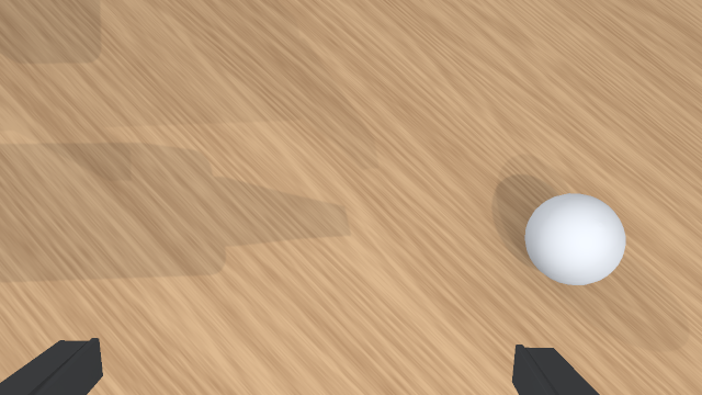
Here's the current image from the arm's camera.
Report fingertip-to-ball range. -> ~13.3 centimeters.
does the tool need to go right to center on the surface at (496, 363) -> Yes.
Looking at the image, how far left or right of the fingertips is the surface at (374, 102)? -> Right 2.3 centimeters.
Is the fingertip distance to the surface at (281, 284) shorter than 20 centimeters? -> Yes.
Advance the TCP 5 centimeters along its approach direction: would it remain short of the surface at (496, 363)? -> Yes.
